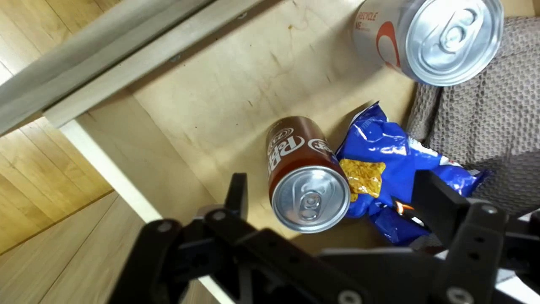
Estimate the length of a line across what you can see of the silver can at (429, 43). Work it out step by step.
Physical size: about 10.7 cm
Edges: (355, 43), (500, 43)
Size in pixels = 500 - 355 = 145 px
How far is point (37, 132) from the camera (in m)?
1.026
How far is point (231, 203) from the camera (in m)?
0.127
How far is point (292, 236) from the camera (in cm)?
35.4
